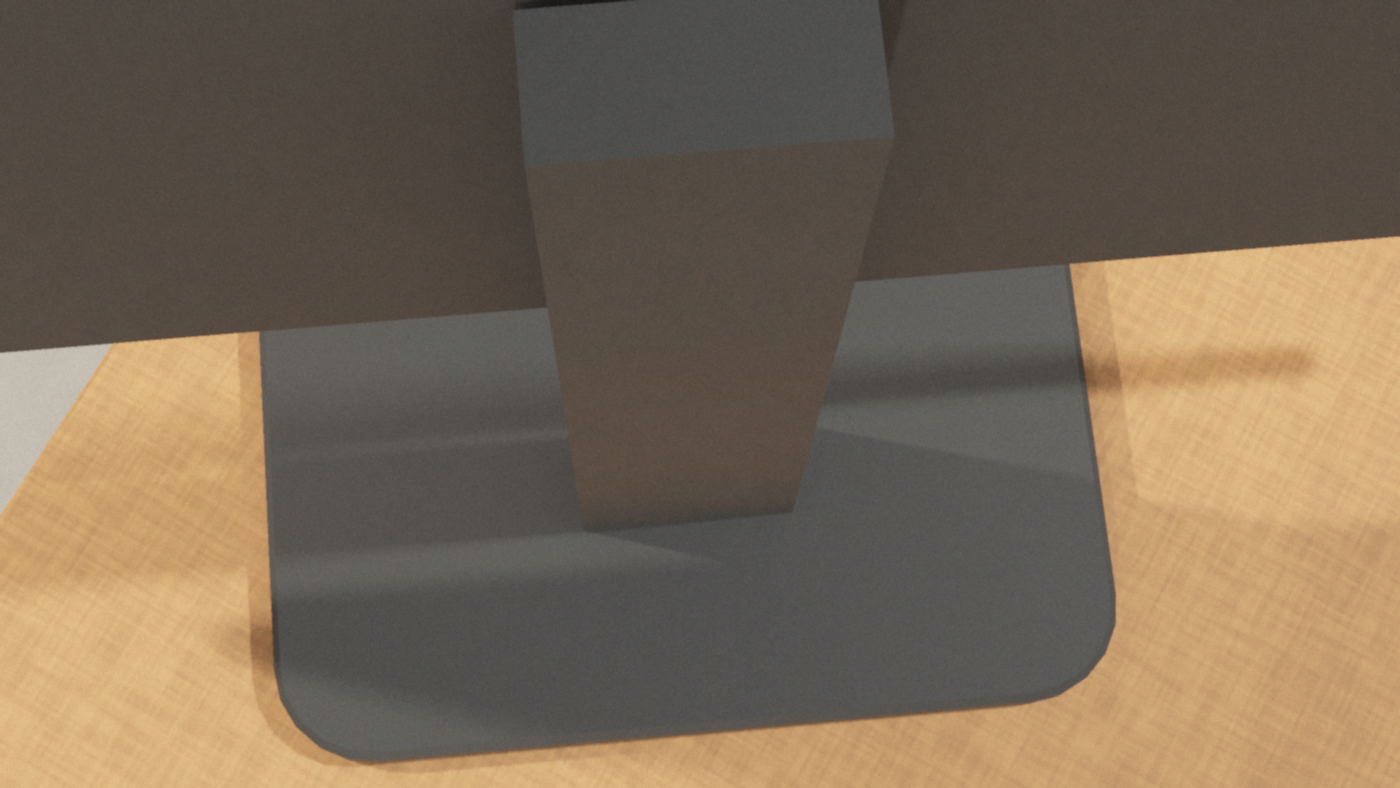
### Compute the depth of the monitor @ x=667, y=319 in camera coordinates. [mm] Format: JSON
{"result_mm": 418}

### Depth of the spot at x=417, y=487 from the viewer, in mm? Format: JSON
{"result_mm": 599}

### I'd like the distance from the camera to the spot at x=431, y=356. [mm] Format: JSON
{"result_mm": 608}

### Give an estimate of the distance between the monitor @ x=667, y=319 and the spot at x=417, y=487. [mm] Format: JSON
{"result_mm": 197}

